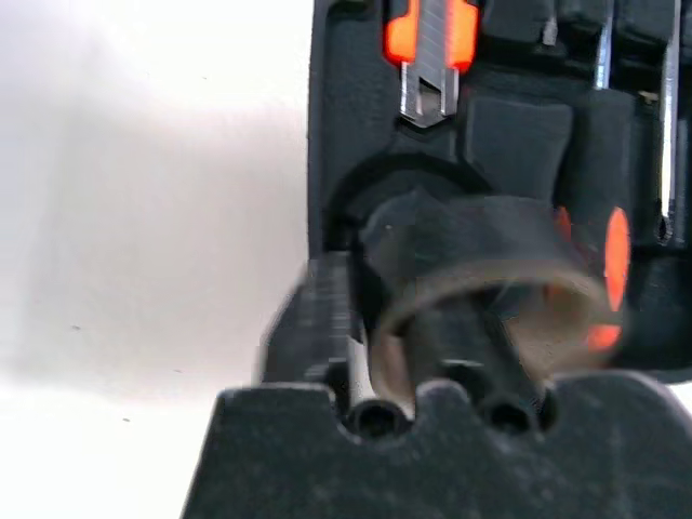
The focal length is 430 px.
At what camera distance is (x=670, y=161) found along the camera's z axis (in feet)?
0.472

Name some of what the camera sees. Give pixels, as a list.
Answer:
- tape ring (487, 293)

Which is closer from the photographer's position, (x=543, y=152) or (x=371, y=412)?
(x=371, y=412)

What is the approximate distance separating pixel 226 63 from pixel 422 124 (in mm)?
71

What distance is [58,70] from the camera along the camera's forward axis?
14.2cm

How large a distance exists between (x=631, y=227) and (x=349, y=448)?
0.139 m

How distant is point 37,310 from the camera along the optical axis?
136 mm

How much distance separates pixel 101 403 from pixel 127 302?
0.033m

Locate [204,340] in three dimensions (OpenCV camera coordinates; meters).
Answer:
(-0.045, 0.027, 0.140)

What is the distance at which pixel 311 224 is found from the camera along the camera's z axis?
13.3 cm

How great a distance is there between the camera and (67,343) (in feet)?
0.446

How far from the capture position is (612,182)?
0.453 feet

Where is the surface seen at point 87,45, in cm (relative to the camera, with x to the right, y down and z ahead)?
(-8.7, -7.2, 14.3)

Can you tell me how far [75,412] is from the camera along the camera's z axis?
0.134 m

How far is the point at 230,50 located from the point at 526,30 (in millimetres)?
101

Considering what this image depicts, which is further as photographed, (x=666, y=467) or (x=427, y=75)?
(x=427, y=75)

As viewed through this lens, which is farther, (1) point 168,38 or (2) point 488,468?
(1) point 168,38

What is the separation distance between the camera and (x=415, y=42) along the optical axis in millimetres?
135
